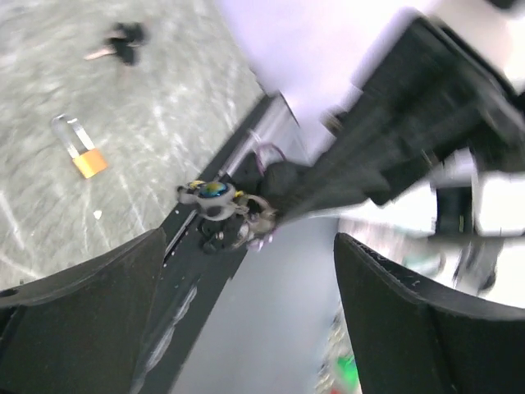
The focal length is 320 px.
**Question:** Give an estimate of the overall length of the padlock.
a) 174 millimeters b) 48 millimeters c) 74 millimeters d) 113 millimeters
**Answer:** c

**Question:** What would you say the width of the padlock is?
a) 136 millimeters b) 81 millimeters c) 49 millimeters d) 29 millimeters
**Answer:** d

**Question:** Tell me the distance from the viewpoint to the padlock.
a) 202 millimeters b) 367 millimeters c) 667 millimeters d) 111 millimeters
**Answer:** b

